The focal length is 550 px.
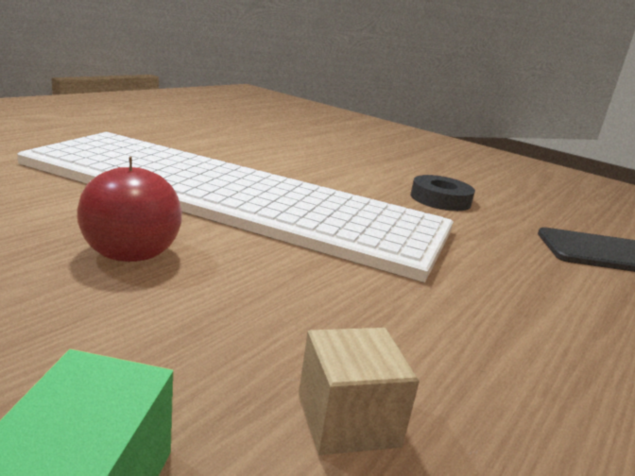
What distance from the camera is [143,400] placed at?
0.213 m

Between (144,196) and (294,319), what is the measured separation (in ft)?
0.440

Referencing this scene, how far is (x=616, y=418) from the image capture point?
12.47 inches

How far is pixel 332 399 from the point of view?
246 mm

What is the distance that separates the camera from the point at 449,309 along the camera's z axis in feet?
1.340

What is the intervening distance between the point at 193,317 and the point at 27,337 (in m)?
0.095

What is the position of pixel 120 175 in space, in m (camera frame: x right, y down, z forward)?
(-0.139, -0.044, 0.384)

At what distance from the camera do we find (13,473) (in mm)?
175

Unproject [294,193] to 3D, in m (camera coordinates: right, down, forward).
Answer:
(-0.023, -0.045, 0.549)

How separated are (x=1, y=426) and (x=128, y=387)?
0.045 meters

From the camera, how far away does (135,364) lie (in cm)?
23.3

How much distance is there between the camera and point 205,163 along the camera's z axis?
59.9cm

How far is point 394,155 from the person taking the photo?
2.665ft

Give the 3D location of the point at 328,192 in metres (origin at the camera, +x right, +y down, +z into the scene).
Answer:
(0.011, -0.048, 0.566)

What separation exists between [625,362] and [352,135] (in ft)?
1.970

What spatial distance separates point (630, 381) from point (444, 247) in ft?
0.652

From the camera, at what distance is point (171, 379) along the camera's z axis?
0.761 feet

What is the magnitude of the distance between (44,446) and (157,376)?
0.166ft
